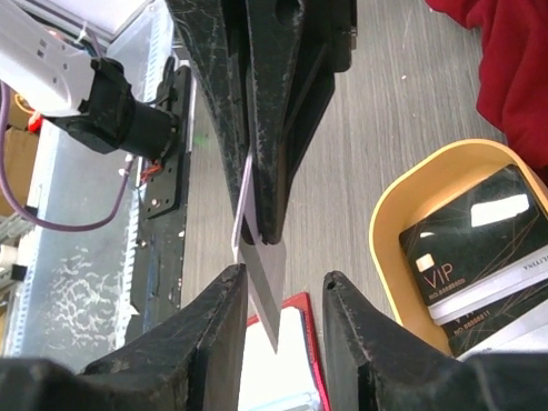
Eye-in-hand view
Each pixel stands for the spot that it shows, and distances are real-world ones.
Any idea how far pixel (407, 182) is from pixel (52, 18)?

approximately 761 mm

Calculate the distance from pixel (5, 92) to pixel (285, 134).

approximately 412 mm

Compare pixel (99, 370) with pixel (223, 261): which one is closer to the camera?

pixel (99, 370)

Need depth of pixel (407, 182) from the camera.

approximately 298 mm

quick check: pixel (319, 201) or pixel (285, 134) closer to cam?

pixel (285, 134)

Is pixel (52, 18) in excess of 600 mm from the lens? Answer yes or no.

yes

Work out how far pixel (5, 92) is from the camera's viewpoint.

approximately 477 mm

